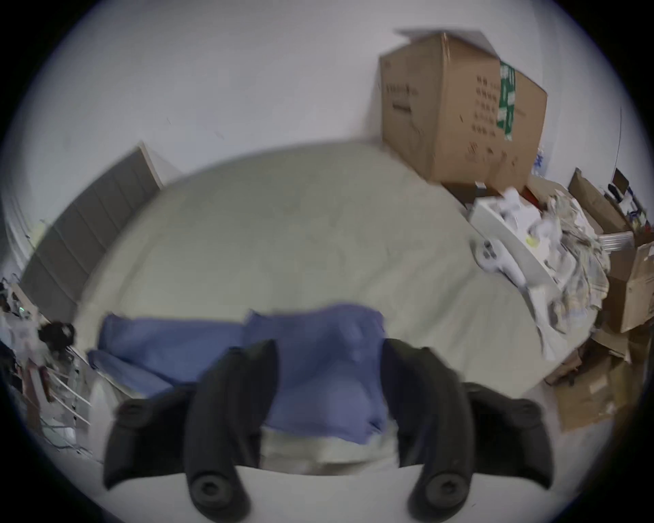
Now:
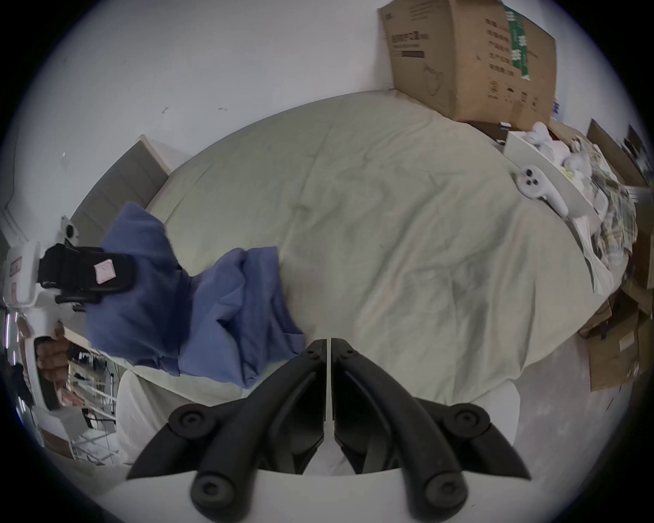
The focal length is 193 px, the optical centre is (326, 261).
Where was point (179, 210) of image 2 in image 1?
[162, 237]
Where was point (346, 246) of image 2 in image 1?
[300, 312]
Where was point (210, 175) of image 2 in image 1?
[195, 207]
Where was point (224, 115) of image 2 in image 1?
[219, 143]
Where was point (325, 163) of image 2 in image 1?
[297, 224]
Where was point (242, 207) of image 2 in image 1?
[218, 254]
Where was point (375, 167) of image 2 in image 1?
[340, 234]
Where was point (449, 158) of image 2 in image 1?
[411, 229]
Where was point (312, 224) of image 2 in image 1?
[275, 286]
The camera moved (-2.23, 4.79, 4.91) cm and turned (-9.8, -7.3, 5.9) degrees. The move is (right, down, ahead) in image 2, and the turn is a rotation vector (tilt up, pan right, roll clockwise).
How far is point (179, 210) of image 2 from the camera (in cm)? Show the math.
Match in image 1: (162, 237)
Lens distortion: too large to triangulate
Estimated depth ≈ 47.8 cm
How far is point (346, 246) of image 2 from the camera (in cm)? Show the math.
Match in image 1: (300, 312)
Lens distortion: small
Corrected for the turn = (300, 312) rotated by (9.8, 7.3, -5.9) degrees = (329, 279)
Shift in y = 279 - 246 = 33 px
Pixels from centre = 279 - 261 = 18 px
Depth = (focal length · move down - pixels from centre · move ahead) / shift = (193 · 4.79 - 18 · 4.91) / 33 = (924.47 - 88.38) / 33 = 836.09 / 33 = 25.3 cm
